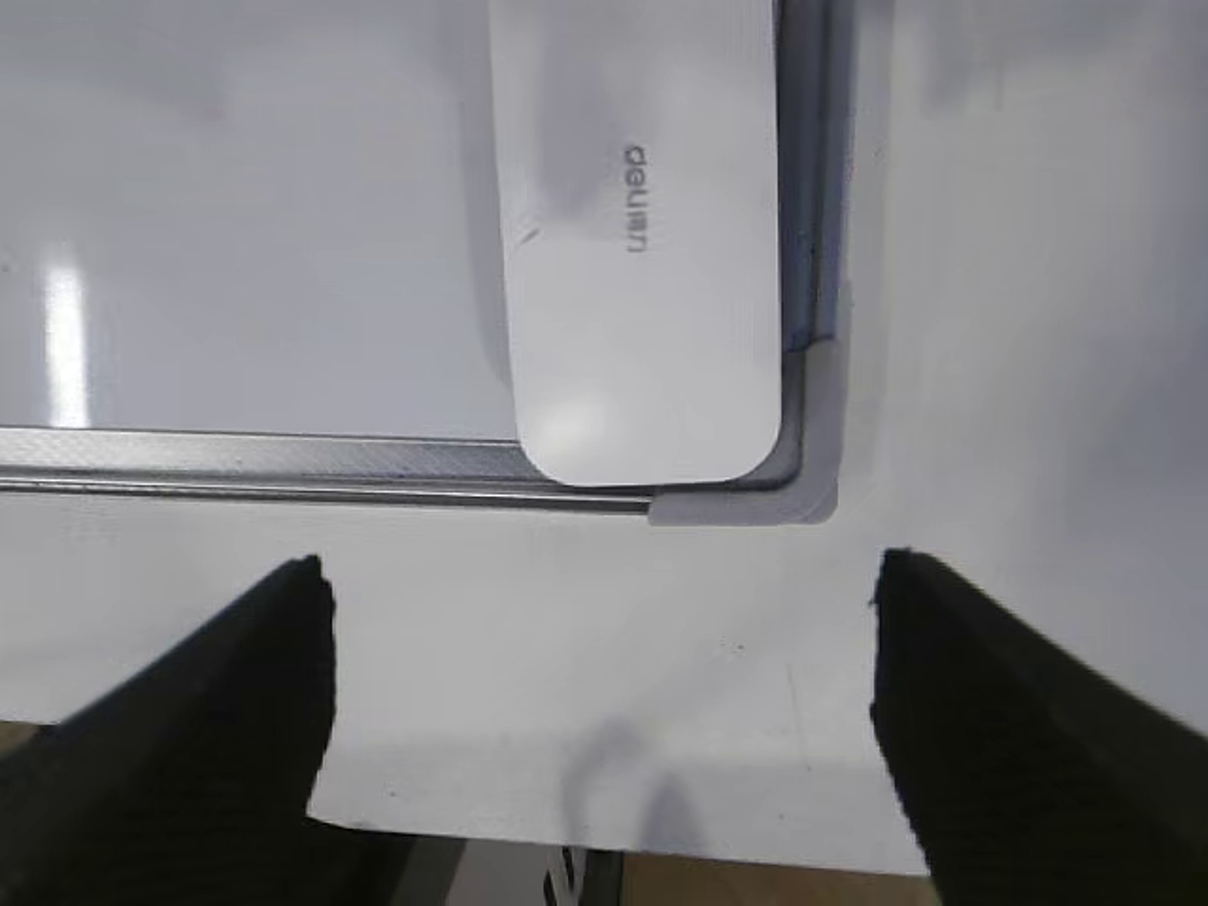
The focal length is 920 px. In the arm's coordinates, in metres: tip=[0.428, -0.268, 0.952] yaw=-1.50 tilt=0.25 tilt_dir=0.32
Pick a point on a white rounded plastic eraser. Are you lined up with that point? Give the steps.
White rounded plastic eraser: at (640, 227)
Where the gripper would land: (618, 433)
Error right in the picture ≈ 0.006 m
Error up in the picture ≈ 0.052 m
Picture right, in the arm's axes = (cos(yaw), sin(yaw)) = (cos(-1.50), sin(-1.50)) = (0.071, -0.997)
Picture up, in the arm's axes = (-sin(yaw), cos(yaw)) = (0.997, 0.071)
Move = error right × picture right + error up × picture up = 0.006 × (0.071, -0.997) + 0.052 × (0.997, 0.071) = (0.052, -0.002) m
New position = tip + move = (0.428, -0.268) + (0.052, -0.002) = (0.480, -0.270) m
Length of the move = √(0.052² + (-0.002)²) = 0.052 m
Lined up (within 0.02 m)? 0.052 ≥ 0.02, so no
